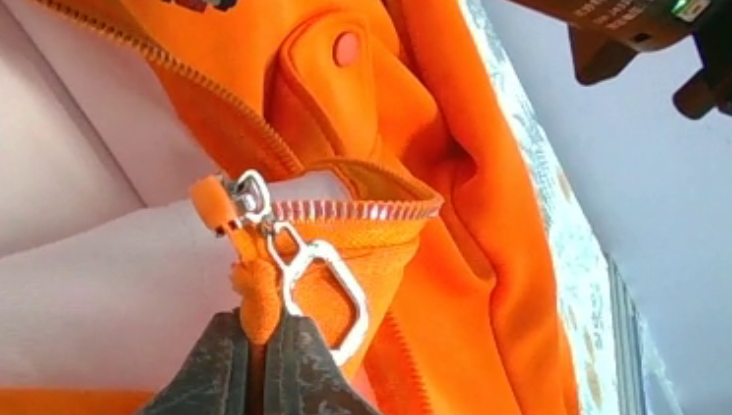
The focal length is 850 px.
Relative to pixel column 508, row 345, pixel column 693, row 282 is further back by forty-six centimetres.
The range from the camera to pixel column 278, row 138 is twenty-eight centimetres.
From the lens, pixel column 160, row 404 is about ten centimetres away.
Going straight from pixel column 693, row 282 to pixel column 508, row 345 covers fifty-three centimetres.
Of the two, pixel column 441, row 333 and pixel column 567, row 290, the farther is pixel column 567, row 290.
